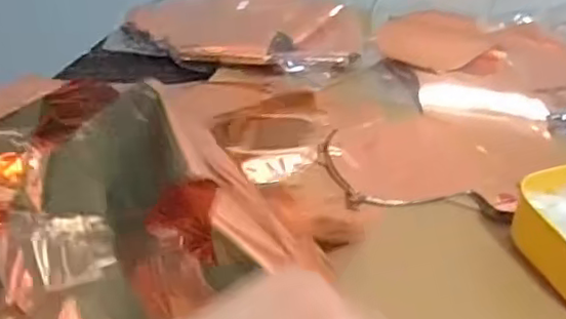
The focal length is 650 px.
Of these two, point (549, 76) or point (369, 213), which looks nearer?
point (369, 213)

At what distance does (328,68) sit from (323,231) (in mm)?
254

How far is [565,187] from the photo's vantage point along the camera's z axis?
575mm

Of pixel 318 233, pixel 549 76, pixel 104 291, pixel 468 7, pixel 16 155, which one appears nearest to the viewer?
pixel 104 291

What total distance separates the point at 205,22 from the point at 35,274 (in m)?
0.463

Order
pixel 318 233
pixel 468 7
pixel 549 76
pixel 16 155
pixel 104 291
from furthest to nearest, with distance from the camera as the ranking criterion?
pixel 468 7, pixel 549 76, pixel 318 233, pixel 16 155, pixel 104 291

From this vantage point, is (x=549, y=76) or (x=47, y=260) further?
(x=549, y=76)

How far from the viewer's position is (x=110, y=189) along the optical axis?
483mm

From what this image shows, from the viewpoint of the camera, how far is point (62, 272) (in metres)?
0.465

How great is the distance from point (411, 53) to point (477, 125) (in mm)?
161

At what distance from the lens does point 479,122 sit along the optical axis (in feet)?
2.391

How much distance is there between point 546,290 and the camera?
534 millimetres

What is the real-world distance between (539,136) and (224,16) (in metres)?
0.407

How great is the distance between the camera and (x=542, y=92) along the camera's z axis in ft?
2.520

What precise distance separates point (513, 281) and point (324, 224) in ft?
0.529

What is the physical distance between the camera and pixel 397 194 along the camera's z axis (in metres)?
0.642

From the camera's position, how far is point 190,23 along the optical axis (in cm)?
84.2

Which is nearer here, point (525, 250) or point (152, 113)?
point (152, 113)

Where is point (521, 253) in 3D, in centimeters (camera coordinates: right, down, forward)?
(20.0, 8.0, 56.5)

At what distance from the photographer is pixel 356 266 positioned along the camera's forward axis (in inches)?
21.90

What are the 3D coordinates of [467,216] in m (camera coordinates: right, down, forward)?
(0.167, 0.052, 0.608)

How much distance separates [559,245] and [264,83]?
0.361 meters

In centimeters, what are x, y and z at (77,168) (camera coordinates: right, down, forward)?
(-16.2, 0.7, 50.1)
